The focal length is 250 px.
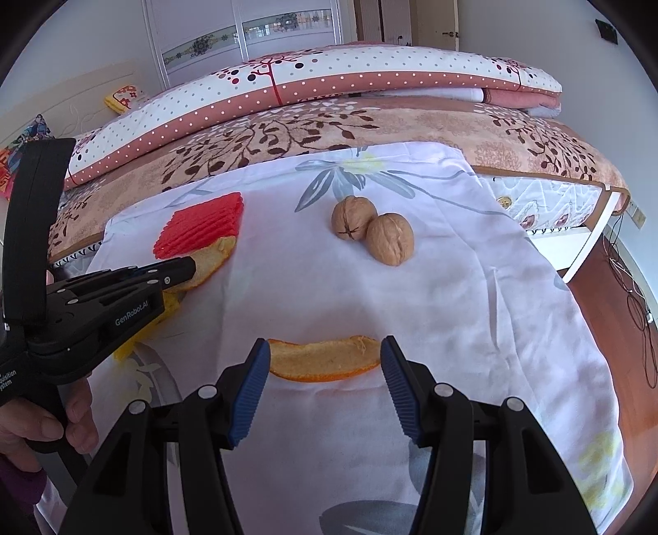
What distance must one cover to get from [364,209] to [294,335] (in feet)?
0.335

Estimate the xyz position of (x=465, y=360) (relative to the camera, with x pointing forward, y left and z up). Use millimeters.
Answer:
(126, -81, -47)

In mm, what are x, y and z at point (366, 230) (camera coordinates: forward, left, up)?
(182, -29, 36)

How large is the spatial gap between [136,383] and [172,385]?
37 millimetres

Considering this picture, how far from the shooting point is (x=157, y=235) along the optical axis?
9.40 inches

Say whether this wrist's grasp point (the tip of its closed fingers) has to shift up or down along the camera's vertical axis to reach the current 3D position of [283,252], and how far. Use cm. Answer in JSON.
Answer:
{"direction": "up", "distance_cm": 5.8}

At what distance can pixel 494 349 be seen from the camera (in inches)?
4.93

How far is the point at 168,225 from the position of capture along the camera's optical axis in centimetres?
22.4

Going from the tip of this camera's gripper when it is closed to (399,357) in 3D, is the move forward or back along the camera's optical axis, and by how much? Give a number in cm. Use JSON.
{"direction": "back", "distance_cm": 3.2}

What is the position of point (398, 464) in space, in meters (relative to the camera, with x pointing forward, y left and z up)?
(0.098, -0.036, -0.092)

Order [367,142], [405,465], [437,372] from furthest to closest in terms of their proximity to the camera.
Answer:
[367,142]
[437,372]
[405,465]

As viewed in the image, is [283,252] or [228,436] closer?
[228,436]

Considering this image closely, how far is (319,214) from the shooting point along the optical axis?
8.69 inches

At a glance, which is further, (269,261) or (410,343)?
(269,261)

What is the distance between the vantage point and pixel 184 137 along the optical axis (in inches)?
16.95

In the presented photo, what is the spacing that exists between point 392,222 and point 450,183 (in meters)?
0.134

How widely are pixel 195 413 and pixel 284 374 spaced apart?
6.9 centimetres

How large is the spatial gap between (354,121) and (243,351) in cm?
36.4

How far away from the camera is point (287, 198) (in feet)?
0.789

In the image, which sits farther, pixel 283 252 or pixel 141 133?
pixel 141 133

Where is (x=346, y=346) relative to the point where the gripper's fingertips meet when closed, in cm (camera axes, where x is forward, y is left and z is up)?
(0.6, -1.0, 0.0)

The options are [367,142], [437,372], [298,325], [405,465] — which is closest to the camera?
[405,465]

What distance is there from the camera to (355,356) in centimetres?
13.2

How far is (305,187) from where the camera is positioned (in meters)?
0.243

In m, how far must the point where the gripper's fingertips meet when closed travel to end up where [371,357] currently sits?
0.024

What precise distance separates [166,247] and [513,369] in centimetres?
29.1

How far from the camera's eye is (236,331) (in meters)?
0.158
